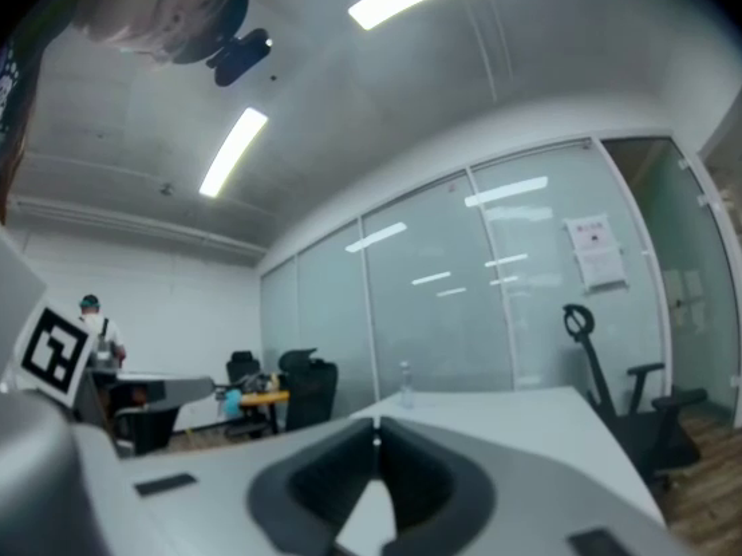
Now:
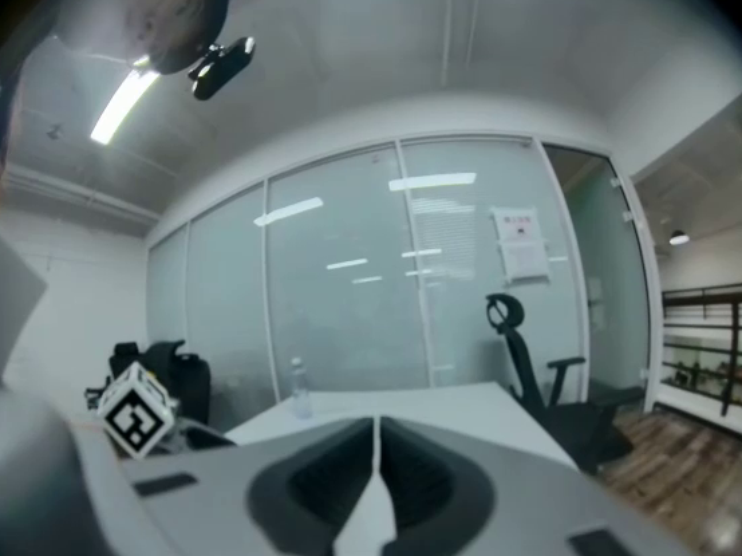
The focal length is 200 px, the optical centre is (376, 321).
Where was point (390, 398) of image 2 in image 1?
[477, 396]
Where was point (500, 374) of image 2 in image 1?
[579, 380]
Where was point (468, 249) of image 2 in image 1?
[545, 261]
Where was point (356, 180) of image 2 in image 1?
[437, 207]
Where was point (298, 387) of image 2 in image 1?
[404, 385]
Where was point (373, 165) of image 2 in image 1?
[449, 193]
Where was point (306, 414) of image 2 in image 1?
[410, 407]
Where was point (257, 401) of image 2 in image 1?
[354, 401]
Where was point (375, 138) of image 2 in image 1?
[447, 166]
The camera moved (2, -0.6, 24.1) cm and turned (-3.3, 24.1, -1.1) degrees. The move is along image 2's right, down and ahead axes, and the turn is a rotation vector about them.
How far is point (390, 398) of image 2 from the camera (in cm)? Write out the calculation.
In image 1: (477, 396)
Lens distortion: too large to triangulate
Depth ≈ 84.7 cm
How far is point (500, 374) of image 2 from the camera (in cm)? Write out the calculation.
In image 1: (579, 380)
Lens distortion: too large to triangulate
Depth ≈ 109.5 cm
